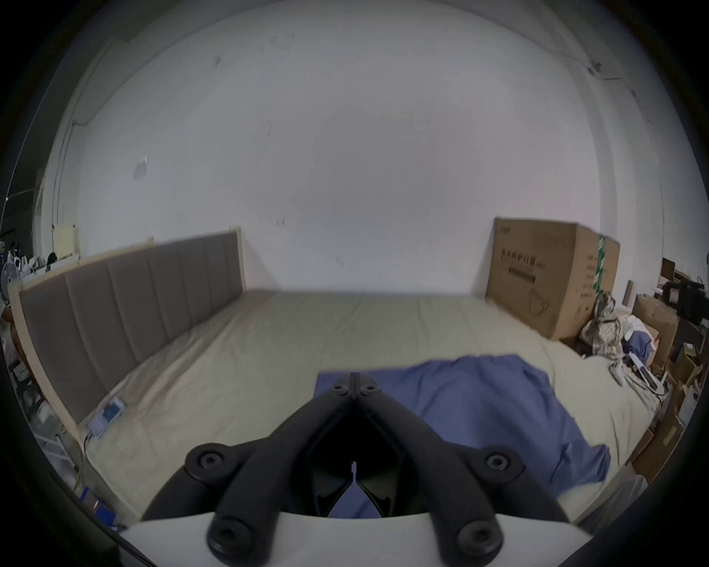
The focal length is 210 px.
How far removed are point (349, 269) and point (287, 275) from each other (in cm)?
36.6

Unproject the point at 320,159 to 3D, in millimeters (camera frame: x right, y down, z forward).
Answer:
(-187, -673, 991)

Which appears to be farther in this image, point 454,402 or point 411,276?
point 411,276

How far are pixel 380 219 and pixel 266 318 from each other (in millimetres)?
746

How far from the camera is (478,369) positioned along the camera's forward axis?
19.22 inches

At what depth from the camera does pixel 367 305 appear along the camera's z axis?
98.7cm

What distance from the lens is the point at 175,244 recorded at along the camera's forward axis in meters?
0.593

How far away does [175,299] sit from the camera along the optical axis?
0.591 meters

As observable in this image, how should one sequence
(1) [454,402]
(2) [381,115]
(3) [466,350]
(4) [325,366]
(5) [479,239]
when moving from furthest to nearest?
1. (5) [479,239]
2. (2) [381,115]
3. (3) [466,350]
4. (4) [325,366]
5. (1) [454,402]

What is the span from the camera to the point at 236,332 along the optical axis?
67.8cm

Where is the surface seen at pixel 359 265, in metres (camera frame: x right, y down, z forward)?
(0.025, -0.104, 1.155)

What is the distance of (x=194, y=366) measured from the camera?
46.3 centimetres

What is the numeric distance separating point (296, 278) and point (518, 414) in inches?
46.19

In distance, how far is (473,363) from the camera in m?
0.512

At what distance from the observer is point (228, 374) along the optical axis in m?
0.465

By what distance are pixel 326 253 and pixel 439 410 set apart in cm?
94.5

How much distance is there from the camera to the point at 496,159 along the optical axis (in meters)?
0.936

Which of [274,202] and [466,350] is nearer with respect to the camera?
[466,350]

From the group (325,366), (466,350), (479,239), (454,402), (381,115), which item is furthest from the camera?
(479,239)

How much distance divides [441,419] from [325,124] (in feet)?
4.407

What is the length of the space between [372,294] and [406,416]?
42.23 inches

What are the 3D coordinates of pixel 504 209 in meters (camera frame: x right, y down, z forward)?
(0.923, -0.460, 1.025)
